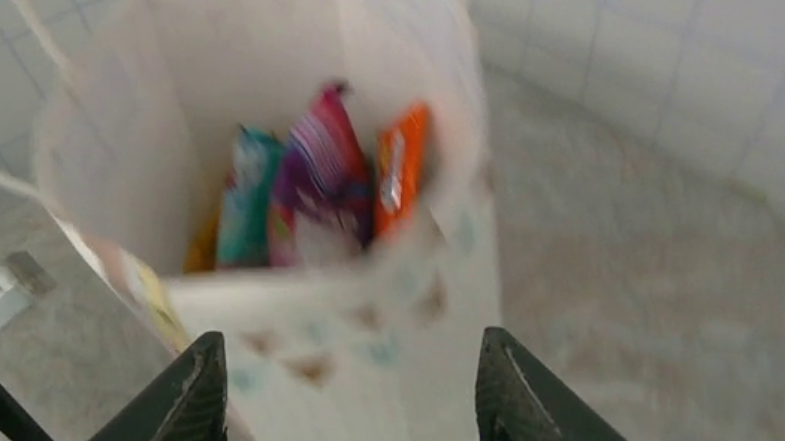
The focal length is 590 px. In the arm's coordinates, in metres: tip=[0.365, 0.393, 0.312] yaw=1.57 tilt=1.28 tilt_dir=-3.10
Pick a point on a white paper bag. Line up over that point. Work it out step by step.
White paper bag: at (232, 57)
Spot straight below the gripper: below the picture
Error right in the picture ≈ -0.082 m
Error up in the picture ≈ 0.240 m
Picture right, in the arm's axes = (cos(yaw), sin(yaw)) = (cos(1.57), sin(1.57)) = (0.001, 1.000)
Picture up, in the arm's axes = (-sin(yaw), cos(yaw)) = (-1.000, 0.001)
Move = error right · picture right + error up · picture up = -0.082 · (0.001, 1.000) + 0.240 · (-1.000, 0.001) = (-0.240, -0.082) m
New position = tip + move = (0.365, 0.393) + (-0.240, -0.082) = (0.125, 0.311) m
Distance to move = √((-0.240)² + (-0.082)²) = 0.254 m
Lined up before the move (within 0.02 m)? 0.254 ≥ 0.02, so no
